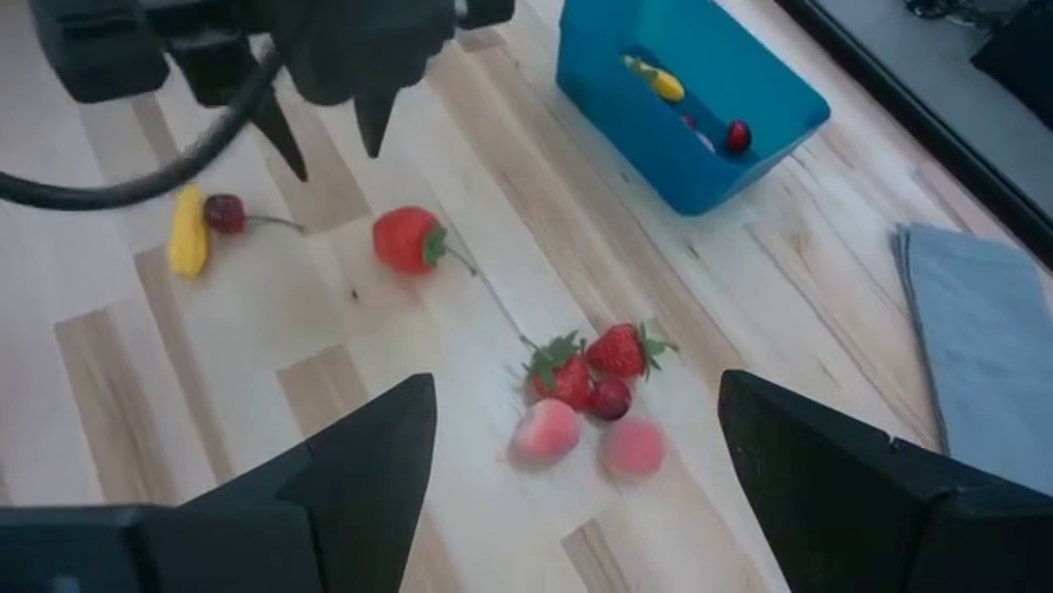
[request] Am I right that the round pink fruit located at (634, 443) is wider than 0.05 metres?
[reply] no
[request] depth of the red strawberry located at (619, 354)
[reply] approx. 0.308 metres
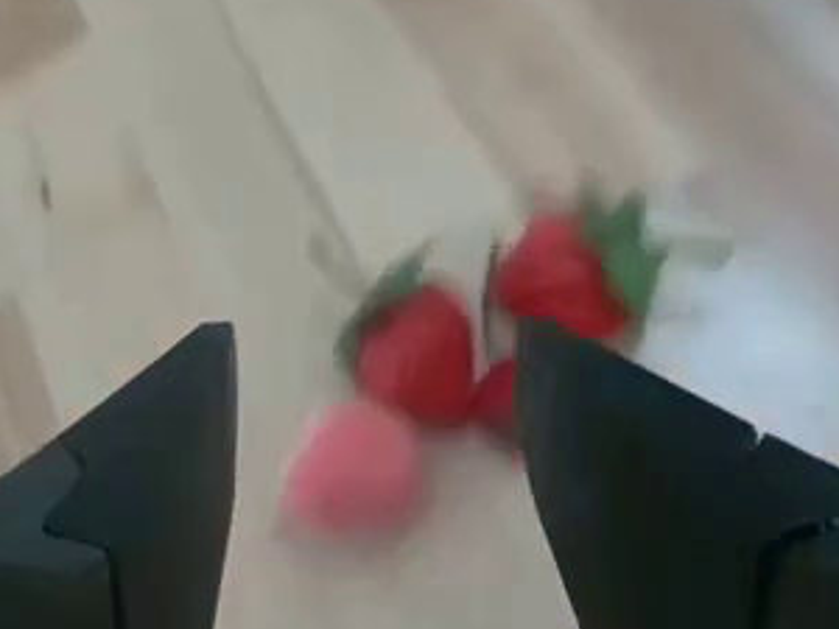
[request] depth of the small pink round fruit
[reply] approx. 0.195 metres
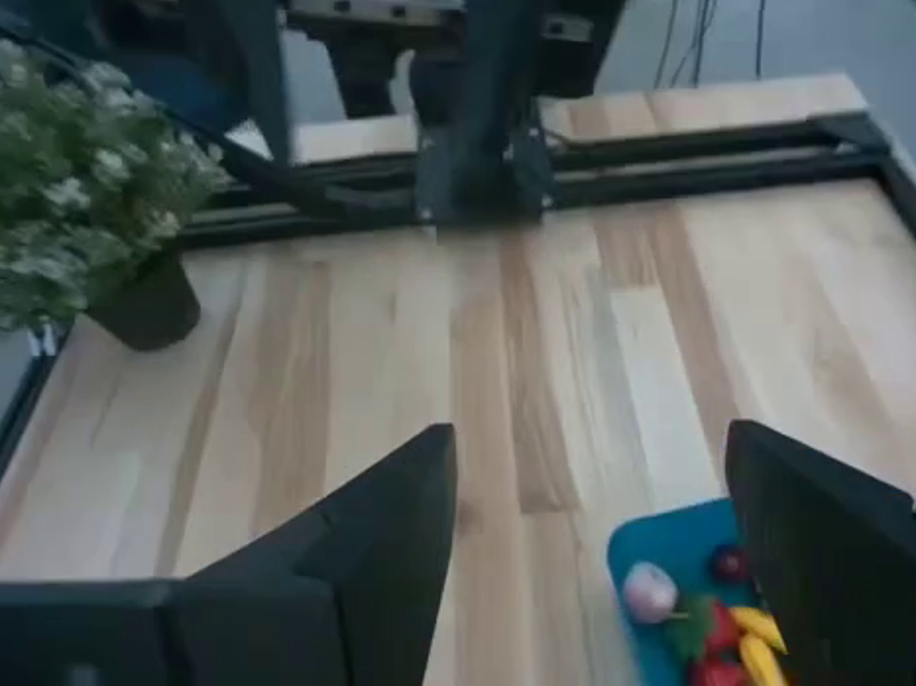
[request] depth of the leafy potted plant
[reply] approx. 0.370 metres
